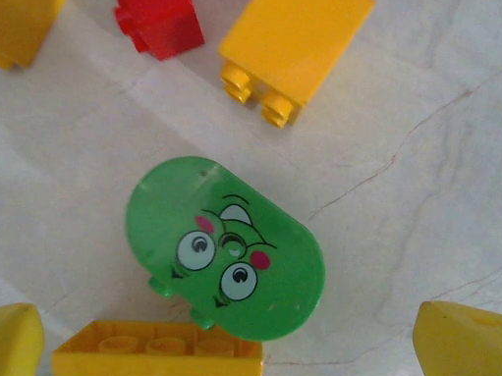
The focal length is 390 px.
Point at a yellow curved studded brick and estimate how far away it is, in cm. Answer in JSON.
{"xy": [156, 373], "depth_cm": 11.2}
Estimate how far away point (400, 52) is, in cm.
14.1
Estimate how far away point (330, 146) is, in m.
0.142
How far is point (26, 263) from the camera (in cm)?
14.9
